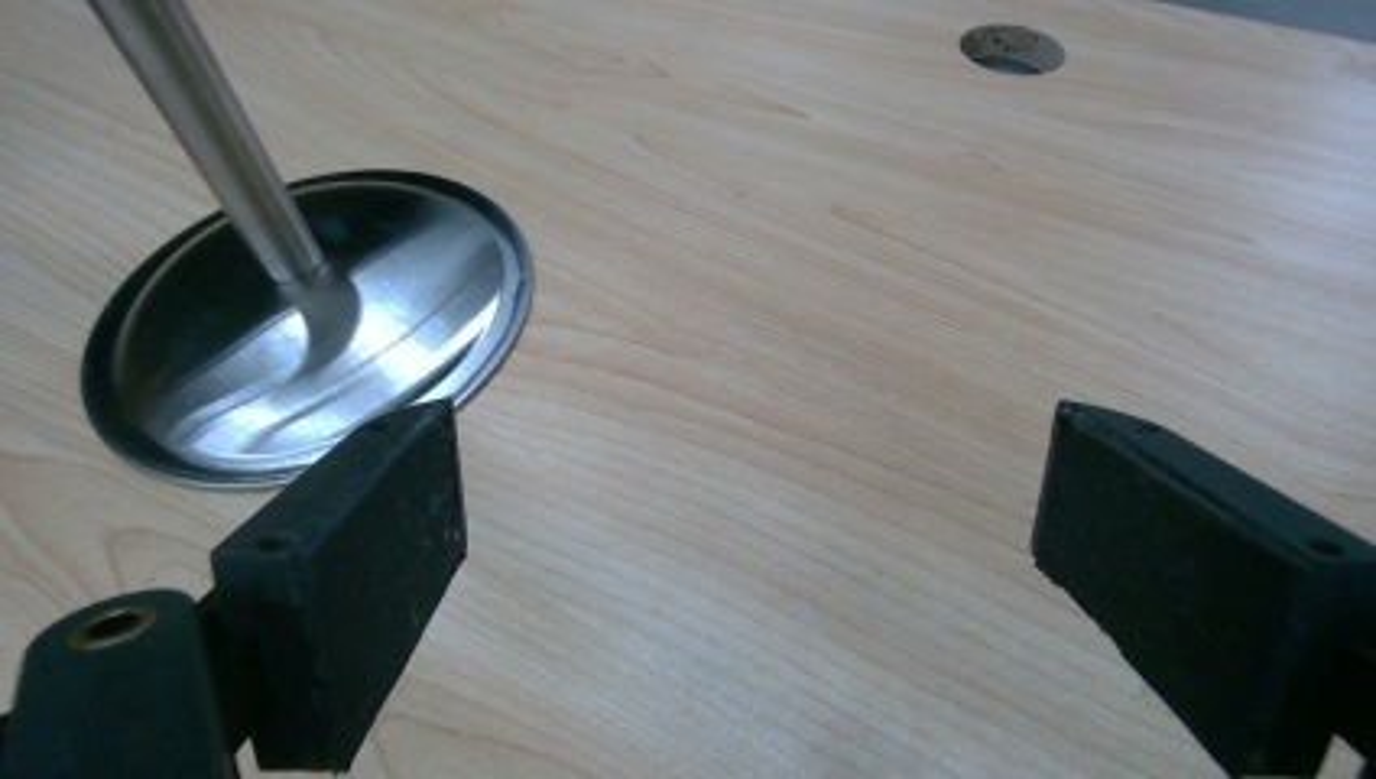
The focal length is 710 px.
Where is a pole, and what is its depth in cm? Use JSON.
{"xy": [202, 131], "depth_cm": 18.3}
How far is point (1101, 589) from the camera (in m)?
0.085
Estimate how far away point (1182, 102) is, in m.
0.311
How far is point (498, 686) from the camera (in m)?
0.167
